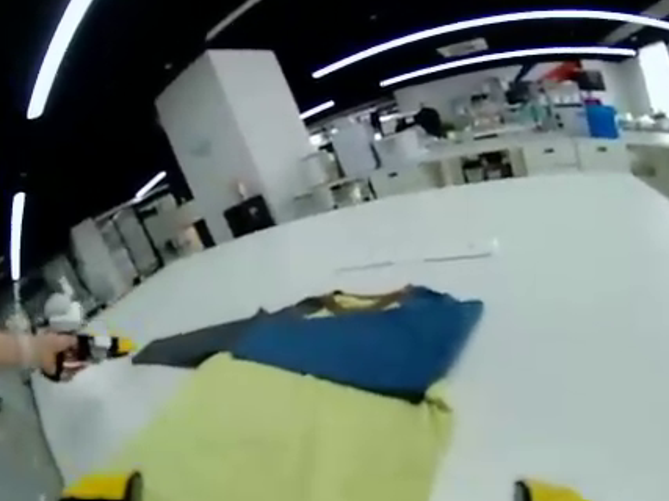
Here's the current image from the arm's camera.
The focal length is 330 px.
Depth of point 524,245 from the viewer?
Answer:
45.4 centimeters
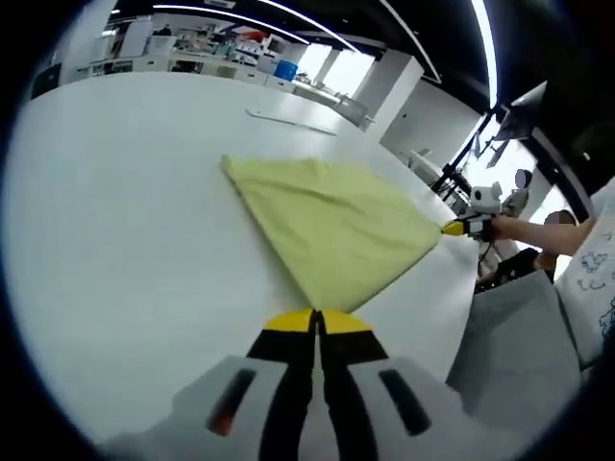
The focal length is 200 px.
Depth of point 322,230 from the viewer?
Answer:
20.1 centimeters
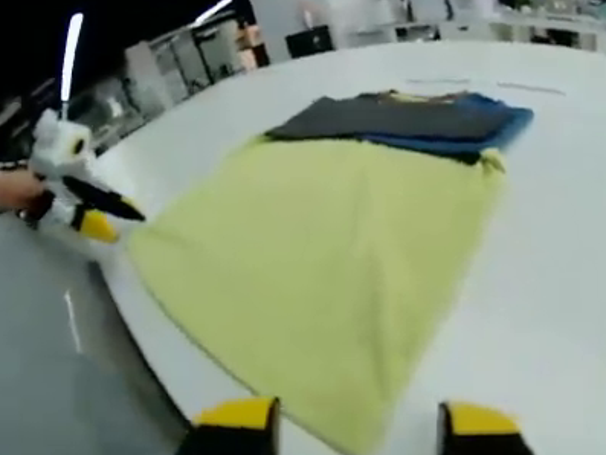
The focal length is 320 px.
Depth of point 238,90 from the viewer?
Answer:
104.7 centimeters
